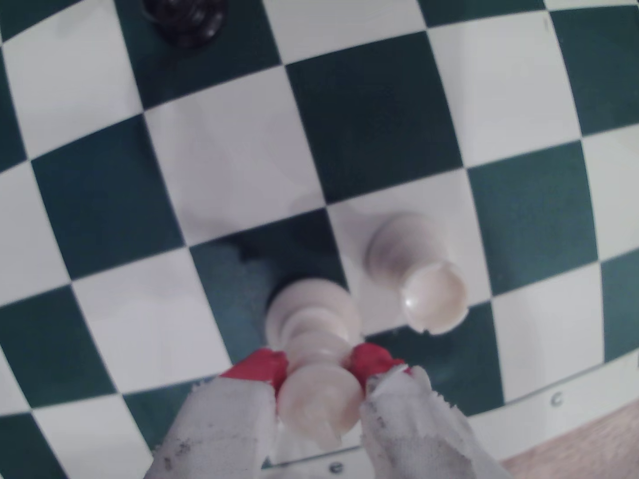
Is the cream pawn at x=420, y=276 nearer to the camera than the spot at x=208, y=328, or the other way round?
The cream pawn at x=420, y=276 is nearer the lens.
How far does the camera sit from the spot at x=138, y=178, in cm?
About 12.9 centimeters.
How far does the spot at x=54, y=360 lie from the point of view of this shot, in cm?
The depth is 14.2 centimeters.
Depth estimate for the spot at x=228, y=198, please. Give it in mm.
It's 131 millimeters away.
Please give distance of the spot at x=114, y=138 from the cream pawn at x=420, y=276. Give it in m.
That's roughly 0.080 meters.
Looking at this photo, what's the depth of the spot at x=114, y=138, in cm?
The depth is 12.6 centimeters.
